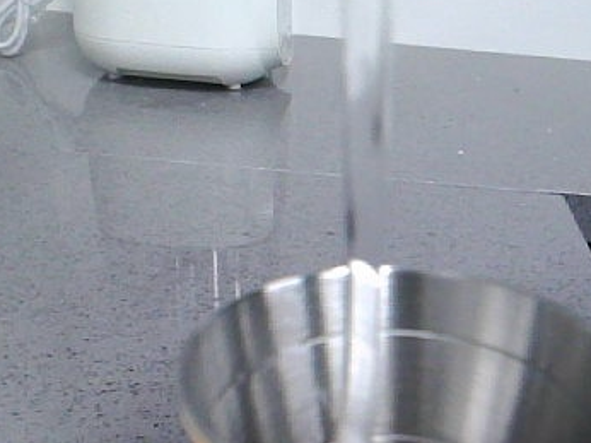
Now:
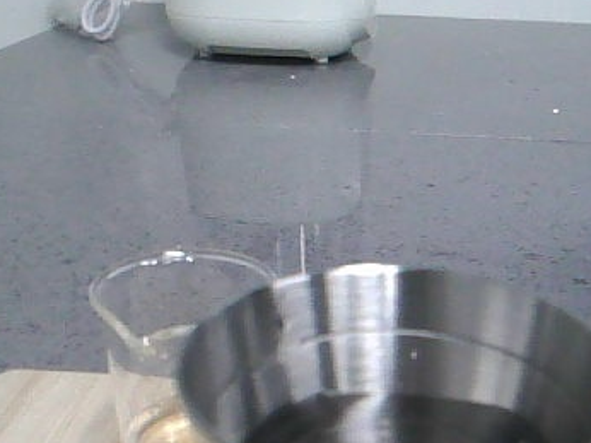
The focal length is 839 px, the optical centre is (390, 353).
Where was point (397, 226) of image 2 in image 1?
hidden
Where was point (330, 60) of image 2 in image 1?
[243, 87]
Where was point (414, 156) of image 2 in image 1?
[317, 199]
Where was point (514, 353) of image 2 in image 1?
moved
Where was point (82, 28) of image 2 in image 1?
out of view
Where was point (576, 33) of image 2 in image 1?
[492, 63]
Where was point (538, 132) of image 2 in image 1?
[443, 175]
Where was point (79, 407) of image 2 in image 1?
out of view
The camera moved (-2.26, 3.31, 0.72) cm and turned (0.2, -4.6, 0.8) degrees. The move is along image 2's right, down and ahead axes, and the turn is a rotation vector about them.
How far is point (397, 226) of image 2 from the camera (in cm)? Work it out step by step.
Same point in image 1: hidden, so can't triangulate
Depth by eye: about 48.6 cm
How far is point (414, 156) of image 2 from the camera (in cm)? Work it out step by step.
Same point in image 1: (317, 199)
Lens distortion: small
With the camera's turn undone = (317, 199) rotated by (-0.2, 4.6, -0.8) degrees = (382, 203)
Shift in y = 203 - 156 = 47 px
Pixels from centre = 203 - 353 = -150 px
Depth = (focal length * move down - pixels from centre * move ahead) / shift = (839 * 3.31 - (-150) * 0.72) / 47 = (2777.09 - (-108)) / 47 = 2885.09 / 47 = 61.4 cm
